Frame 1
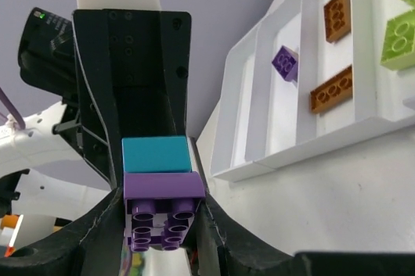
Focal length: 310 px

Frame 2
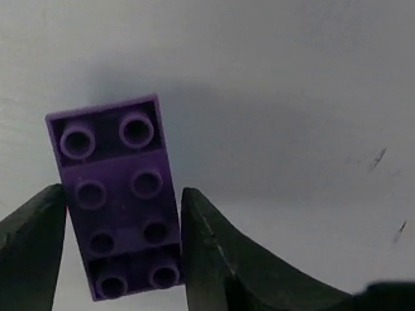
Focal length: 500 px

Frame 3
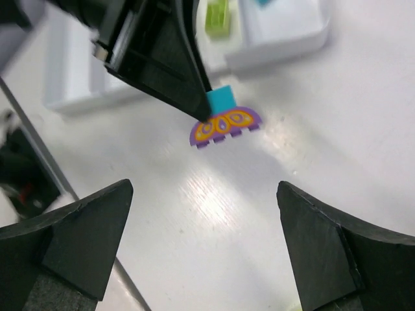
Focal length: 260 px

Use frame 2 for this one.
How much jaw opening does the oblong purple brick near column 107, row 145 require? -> Roughly 3.1 centimeters.
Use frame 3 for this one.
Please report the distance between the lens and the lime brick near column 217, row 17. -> Estimated at 36.7 centimeters.
